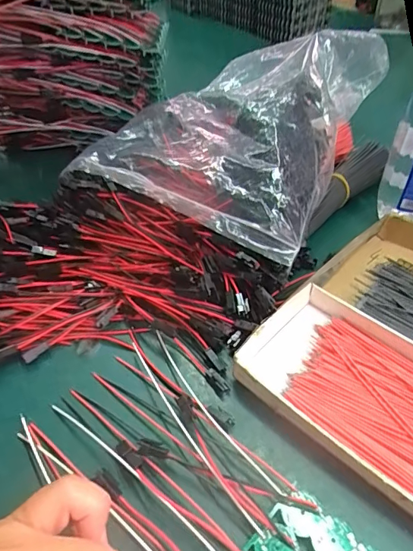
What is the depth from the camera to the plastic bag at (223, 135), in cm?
41.3
